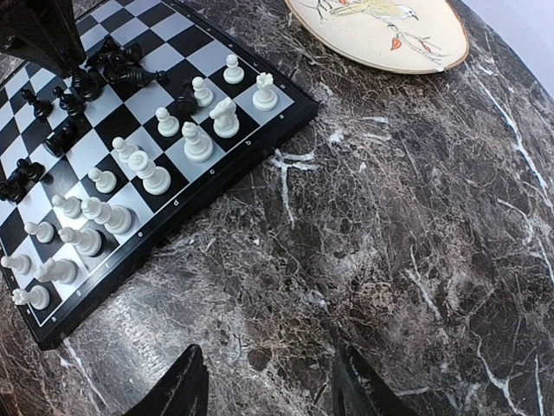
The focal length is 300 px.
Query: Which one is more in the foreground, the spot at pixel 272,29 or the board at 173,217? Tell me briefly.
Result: The board at 173,217, by the look of it.
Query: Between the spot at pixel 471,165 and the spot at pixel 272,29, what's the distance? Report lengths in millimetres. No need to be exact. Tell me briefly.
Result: It's about 223 mm.
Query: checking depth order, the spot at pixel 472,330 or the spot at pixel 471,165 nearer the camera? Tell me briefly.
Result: The spot at pixel 472,330 is the nearer one.
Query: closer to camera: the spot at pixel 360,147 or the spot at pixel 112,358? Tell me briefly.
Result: It's the spot at pixel 112,358.
